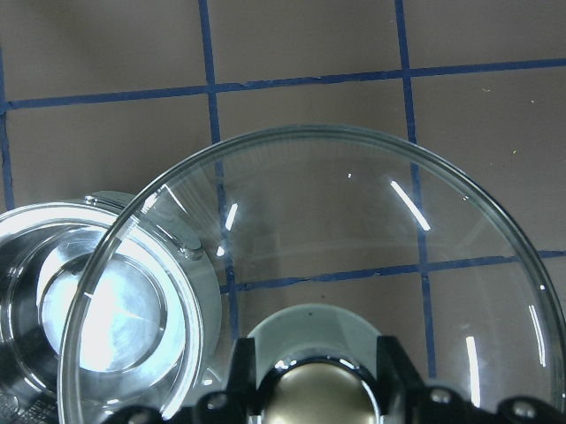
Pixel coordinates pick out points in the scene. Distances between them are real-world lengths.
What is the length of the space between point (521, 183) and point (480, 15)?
0.21 m

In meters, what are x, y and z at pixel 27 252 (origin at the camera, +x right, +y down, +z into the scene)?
(-0.255, 0.042, 0.399)

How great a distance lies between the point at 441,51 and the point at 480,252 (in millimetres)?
245

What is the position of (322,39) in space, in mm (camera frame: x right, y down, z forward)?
(41, -203, 487)

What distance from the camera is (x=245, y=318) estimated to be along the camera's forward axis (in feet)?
1.59

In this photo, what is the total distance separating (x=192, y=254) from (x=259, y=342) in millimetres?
228

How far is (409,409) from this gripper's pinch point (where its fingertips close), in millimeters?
50

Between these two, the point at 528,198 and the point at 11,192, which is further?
the point at 528,198

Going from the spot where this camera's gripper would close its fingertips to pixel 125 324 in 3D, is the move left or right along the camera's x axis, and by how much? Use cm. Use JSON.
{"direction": "left", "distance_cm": 17.8}

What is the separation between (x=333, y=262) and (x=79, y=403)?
337 millimetres

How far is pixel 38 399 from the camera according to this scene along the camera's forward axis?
39.7cm

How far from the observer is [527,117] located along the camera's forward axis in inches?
19.81

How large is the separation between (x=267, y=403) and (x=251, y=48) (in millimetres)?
432

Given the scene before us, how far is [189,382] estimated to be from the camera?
1.173 ft

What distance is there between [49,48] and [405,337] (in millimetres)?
541

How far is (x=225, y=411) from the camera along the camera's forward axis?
10.6cm

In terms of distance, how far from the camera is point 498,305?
463mm

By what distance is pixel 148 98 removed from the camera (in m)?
0.48

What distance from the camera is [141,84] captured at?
476mm

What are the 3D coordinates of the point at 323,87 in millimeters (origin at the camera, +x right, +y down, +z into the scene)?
(42, -146, 488)

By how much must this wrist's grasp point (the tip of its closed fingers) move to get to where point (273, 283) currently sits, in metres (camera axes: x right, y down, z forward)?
(-0.028, 0.028, 0.328)

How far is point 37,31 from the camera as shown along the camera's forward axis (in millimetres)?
467

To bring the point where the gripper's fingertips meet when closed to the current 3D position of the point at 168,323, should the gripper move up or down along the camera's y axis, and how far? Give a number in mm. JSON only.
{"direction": "down", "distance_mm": 58}
